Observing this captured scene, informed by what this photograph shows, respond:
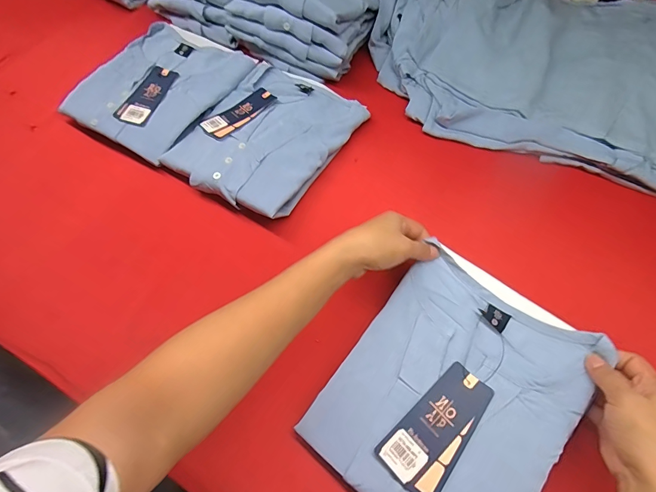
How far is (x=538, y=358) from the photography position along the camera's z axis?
14.25 inches

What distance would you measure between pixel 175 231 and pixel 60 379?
22.1 cm

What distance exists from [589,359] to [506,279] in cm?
14.7

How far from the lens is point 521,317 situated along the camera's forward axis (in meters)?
0.38

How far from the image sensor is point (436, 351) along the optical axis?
0.37m

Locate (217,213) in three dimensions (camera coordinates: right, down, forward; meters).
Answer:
(-0.151, -0.045, 0.500)

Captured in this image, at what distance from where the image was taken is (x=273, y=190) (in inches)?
18.89

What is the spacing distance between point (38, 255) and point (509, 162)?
0.67m

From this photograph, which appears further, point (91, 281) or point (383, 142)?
point (383, 142)

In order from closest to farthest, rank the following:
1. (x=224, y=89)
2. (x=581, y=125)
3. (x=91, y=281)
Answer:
(x=91, y=281)
(x=581, y=125)
(x=224, y=89)

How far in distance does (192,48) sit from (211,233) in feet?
1.21

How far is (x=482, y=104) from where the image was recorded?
1.832 ft

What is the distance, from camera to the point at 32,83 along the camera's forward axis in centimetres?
67.9

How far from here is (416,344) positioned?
378 millimetres

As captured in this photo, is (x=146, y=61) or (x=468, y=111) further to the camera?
(x=146, y=61)

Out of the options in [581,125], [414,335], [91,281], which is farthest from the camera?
[581,125]

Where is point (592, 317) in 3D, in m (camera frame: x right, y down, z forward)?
(0.334, 0.091, 0.462)

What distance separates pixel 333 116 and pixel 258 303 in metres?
0.36

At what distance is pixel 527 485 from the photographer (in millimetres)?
326

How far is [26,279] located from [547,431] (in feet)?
2.01

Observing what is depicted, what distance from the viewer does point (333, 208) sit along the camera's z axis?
20.30 inches

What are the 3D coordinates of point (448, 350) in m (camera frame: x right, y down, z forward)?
(0.123, 0.106, 0.372)
